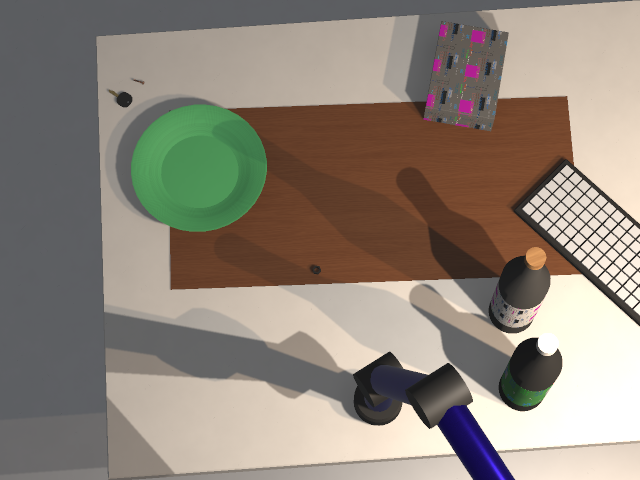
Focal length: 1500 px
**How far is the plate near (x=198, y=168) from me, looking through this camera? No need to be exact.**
255 cm, roughly.

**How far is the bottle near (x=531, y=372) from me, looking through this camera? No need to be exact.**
222 cm, roughly.

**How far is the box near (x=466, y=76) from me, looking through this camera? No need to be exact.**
254 cm, roughly.

